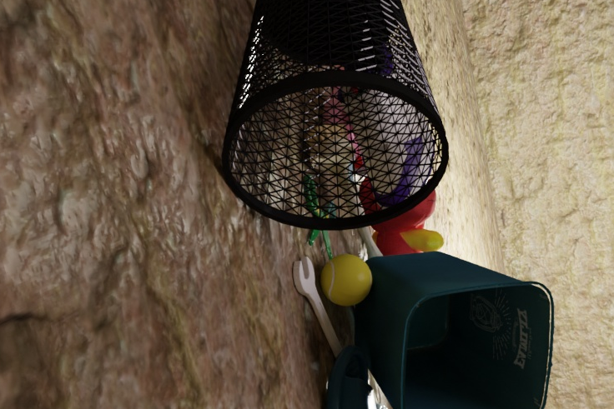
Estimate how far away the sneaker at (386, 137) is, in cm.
98.3
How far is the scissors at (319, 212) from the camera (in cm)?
98.8
